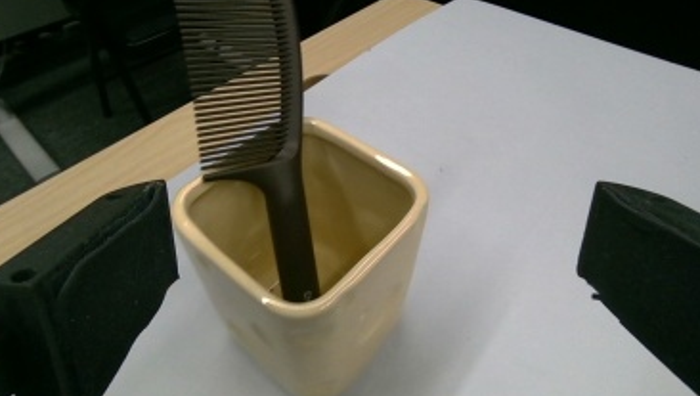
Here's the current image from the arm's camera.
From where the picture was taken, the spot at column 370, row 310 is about 17 cm away.
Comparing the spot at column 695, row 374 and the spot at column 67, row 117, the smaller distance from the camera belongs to the spot at column 695, row 374.
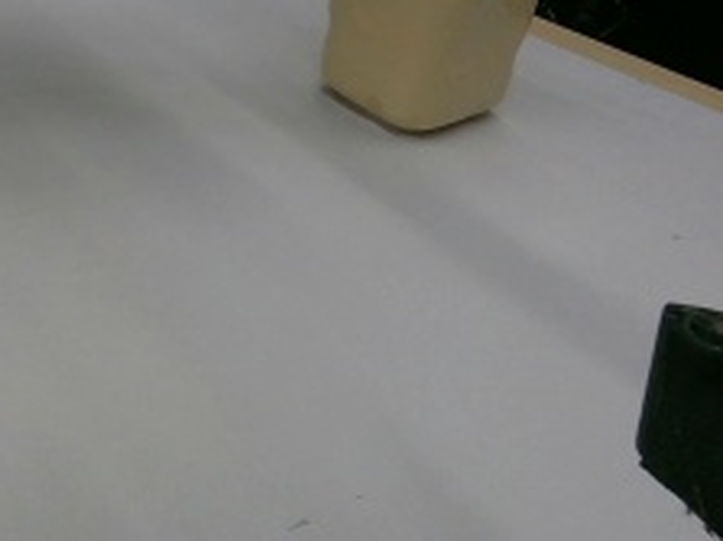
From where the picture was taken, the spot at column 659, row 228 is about 34 cm away.
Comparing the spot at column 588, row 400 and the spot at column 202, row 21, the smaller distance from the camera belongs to the spot at column 588, row 400.
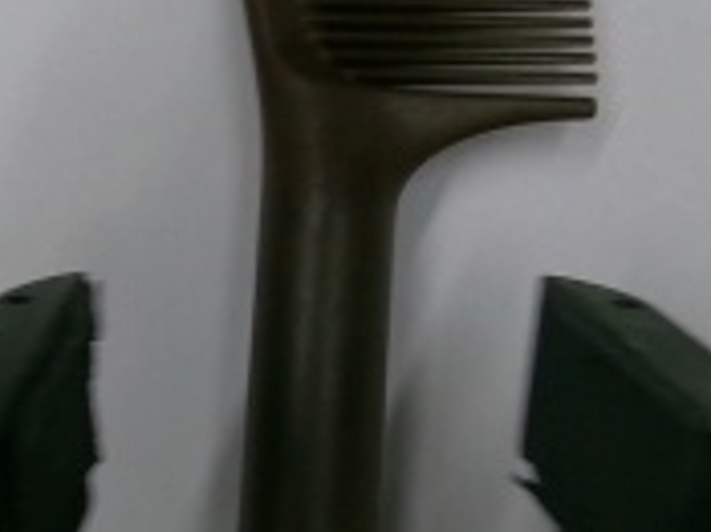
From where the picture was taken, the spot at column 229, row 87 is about 13 cm away.
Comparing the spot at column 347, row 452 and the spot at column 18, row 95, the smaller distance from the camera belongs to the spot at column 347, row 452.
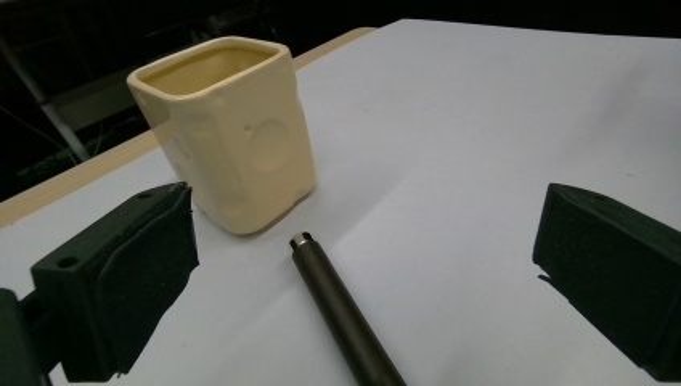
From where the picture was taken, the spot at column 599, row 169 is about 25 cm away.
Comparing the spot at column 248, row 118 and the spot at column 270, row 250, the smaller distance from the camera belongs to the spot at column 248, row 118.
